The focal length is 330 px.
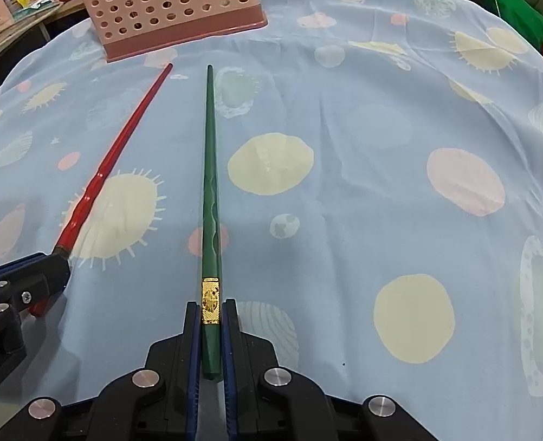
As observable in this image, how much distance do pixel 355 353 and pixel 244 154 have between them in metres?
0.12

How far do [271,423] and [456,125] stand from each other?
19.1 cm

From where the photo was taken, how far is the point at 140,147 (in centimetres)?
20.2

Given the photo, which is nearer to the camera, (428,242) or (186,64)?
(428,242)

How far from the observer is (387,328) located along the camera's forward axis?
11.8 cm

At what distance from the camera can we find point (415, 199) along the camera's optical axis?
0.499 ft

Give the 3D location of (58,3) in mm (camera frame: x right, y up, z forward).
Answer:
(-441, 495, 517)

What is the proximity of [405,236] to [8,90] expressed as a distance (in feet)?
1.59

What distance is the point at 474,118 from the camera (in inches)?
6.86

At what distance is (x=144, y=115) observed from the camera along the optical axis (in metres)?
0.23

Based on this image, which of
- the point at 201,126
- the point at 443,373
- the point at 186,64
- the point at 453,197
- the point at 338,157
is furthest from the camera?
the point at 186,64

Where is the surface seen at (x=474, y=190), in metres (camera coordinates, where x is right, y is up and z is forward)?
(0.106, 0.016, 0.151)

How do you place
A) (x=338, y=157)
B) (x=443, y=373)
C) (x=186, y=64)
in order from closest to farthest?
(x=443, y=373) → (x=338, y=157) → (x=186, y=64)

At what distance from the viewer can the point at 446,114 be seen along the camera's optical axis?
0.604 ft

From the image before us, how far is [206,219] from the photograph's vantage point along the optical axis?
15.2cm

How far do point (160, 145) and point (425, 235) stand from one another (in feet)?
0.53

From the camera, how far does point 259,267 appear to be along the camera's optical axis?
0.459 feet

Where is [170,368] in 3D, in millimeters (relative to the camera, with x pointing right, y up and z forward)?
(-25, -38, 76)

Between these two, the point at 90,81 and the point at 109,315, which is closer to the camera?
the point at 109,315

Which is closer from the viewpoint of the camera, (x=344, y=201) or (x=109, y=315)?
(x=109, y=315)

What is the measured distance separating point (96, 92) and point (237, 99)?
0.15 meters

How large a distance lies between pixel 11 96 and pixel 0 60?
0.26m

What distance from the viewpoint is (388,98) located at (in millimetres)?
203
